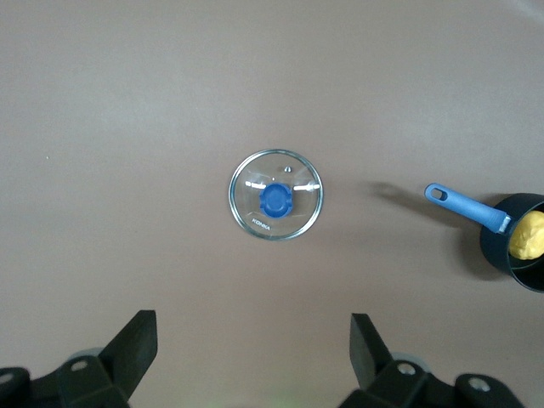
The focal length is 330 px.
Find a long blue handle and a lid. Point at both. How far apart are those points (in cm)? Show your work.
Long blue handle: pixel (495, 220), depth ~ 54.1 cm
Lid: pixel (276, 189), depth ~ 56.3 cm
Difference in the image plane ~ 36.7 cm
Depth difference = 56.3 - 54.1 = 2.2 cm
Total distance = sqrt(difference in the image plane**2 + depth difference**2) = sqrt(36.7**2 + 2.2**2) = 36.8 cm
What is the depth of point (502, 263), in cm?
57.6
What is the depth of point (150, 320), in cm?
14.5
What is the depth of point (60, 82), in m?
0.578
